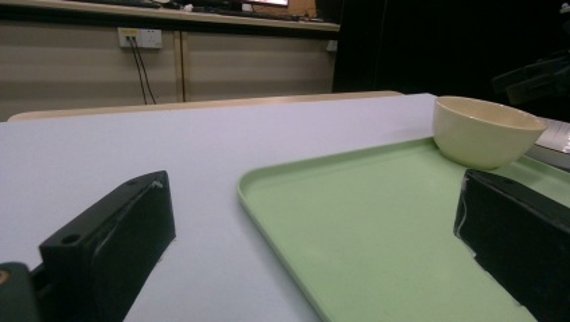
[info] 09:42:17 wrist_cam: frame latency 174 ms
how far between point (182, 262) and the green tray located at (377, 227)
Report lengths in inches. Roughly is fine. ~6 inches
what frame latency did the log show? 174 ms
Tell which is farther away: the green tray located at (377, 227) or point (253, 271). The green tray located at (377, 227)
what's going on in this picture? a gripper is over a white table with a green tray and a cream bowl at the tray's far side, with a desk and wall socket in the background.
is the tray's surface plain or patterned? plain, no pattern
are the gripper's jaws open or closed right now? open
